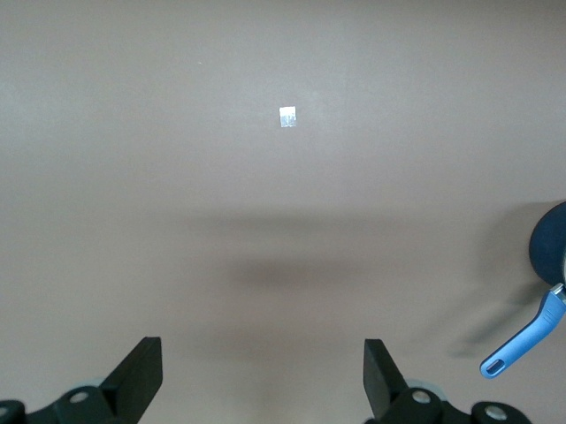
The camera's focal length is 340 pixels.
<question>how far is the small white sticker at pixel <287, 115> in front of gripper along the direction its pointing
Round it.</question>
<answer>15 in</answer>
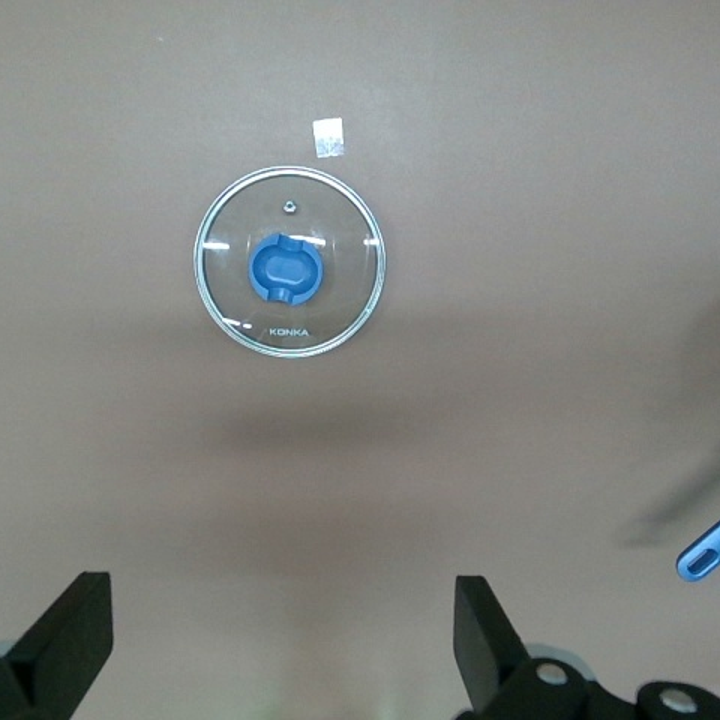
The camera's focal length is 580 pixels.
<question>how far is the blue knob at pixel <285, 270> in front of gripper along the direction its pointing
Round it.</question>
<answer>13 in</answer>
